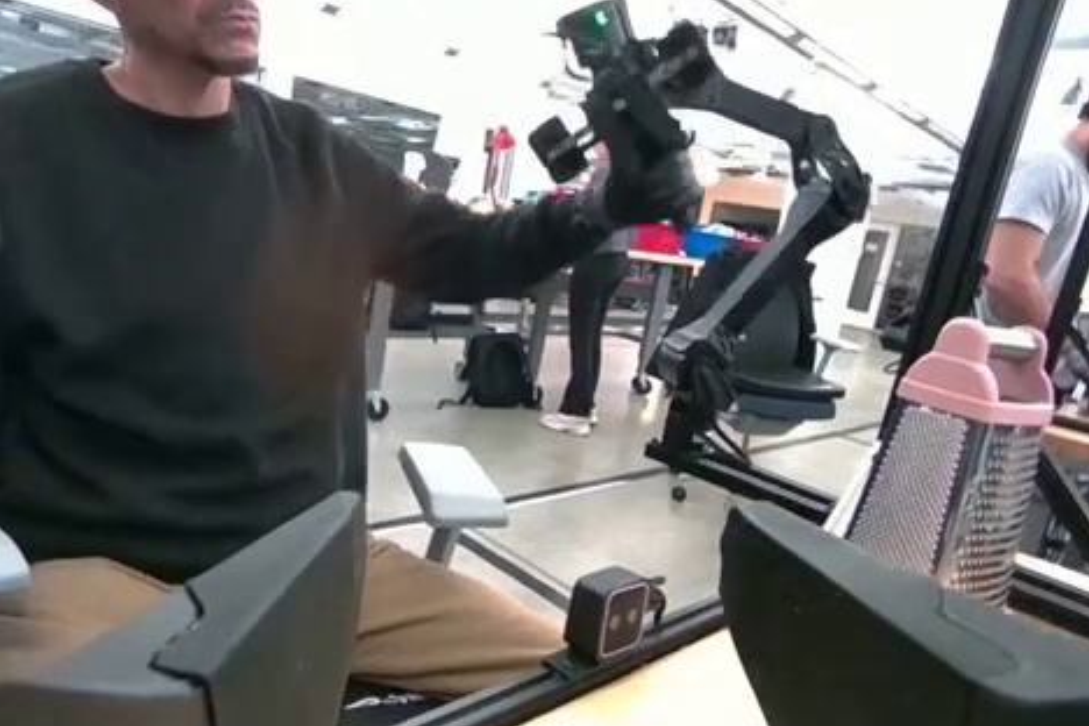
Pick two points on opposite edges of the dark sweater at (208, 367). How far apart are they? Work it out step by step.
Real size ≈ 44.0 cm
Edge pixels: (150, 570), (286, 101)
Size in the image = sqrt((286 - 150)^2 + (570 - 101)^2) = 488 px
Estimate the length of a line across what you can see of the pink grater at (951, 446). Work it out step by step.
Real size ≈ 10.9 cm
Edge pixels: (895, 429), (1035, 473)
Size in the image = sqrt((1035 - 895)^2 + (473 - 429)^2) = 147 px
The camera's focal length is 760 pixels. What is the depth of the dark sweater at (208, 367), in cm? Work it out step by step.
Depth = focal length * real size / size in the image = 760 * 44.0 / 488 = 68.5 cm
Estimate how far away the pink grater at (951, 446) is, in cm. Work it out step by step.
Depth = focal length * real size / size in the image = 760 * 10.9 / 147 = 56.4 cm
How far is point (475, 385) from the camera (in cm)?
443.4
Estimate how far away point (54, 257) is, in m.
0.591
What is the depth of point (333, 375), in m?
0.722
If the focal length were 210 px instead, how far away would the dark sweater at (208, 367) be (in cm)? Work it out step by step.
Depth = focal length * real size / size in the image = 210 * 44.0 / 488 = 18.9 cm
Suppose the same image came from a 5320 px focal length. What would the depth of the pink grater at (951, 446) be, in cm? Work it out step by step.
Depth = focal length * real size / size in the image = 5320 * 10.9 / 147 = 394.5 cm
